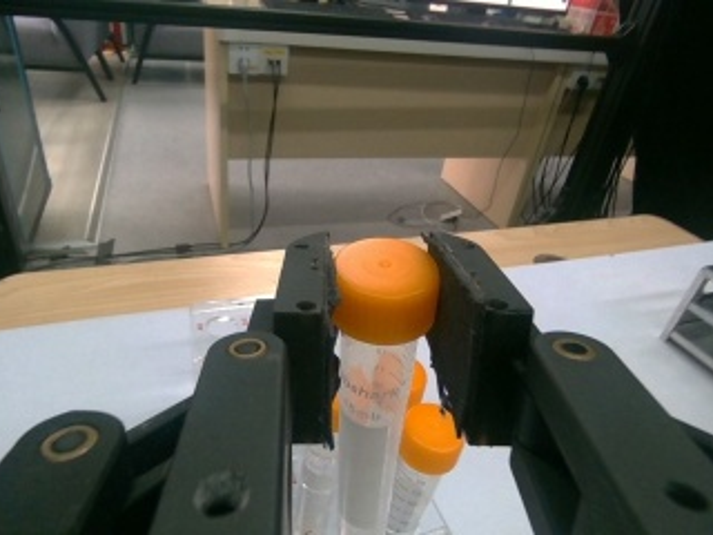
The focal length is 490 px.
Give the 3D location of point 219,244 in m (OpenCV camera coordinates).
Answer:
(-0.483, -0.082, 1.676)

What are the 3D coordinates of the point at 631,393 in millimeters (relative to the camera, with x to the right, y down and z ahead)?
(35, 16, 64)

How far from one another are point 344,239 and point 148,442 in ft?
5.702

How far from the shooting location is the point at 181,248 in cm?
162.3

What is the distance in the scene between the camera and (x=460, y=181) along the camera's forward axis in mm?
2284

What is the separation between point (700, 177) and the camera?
49.75 inches

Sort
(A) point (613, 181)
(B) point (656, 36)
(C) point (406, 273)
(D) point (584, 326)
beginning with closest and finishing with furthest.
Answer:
1. (C) point (406, 273)
2. (D) point (584, 326)
3. (B) point (656, 36)
4. (A) point (613, 181)

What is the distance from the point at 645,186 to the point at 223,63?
4.142 ft

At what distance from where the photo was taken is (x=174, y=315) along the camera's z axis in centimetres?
36.0

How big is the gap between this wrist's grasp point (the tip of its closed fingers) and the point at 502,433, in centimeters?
4.2

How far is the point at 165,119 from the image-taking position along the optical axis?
270.7 cm

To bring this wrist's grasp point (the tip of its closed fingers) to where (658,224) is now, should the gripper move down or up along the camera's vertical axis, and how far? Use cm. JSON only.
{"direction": "up", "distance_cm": 6.5}

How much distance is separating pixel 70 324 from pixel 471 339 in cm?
34.2

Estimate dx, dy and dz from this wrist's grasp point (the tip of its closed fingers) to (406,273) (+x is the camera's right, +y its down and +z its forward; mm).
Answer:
(7, -6, -11)

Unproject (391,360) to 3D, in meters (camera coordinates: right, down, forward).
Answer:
(0.007, 0.019, 0.102)

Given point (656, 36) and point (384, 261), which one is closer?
point (384, 261)

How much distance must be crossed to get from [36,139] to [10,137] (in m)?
0.335

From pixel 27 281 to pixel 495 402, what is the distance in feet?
1.445

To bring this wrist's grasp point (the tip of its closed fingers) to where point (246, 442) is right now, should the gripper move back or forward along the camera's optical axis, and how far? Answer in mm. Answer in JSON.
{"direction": "back", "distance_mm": 60}

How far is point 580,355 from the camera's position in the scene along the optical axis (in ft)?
0.237

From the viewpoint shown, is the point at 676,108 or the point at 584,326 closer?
the point at 584,326

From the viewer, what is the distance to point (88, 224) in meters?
1.677

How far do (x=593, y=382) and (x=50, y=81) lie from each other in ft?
12.646

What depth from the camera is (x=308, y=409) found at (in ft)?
0.265

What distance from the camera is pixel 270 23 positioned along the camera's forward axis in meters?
0.996

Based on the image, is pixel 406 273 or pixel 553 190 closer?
pixel 406 273

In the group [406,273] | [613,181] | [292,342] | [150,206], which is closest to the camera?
[292,342]
